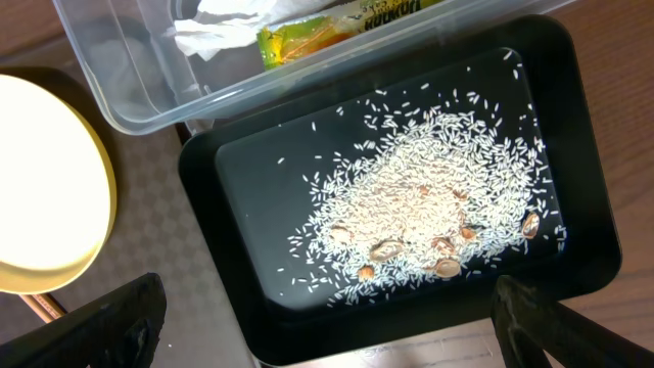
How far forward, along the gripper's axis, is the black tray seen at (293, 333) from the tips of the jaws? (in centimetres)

Approximately 13.3 centimeters.

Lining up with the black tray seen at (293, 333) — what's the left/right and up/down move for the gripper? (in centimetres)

The move is 2.7 centimeters left and 16.6 centimeters down.

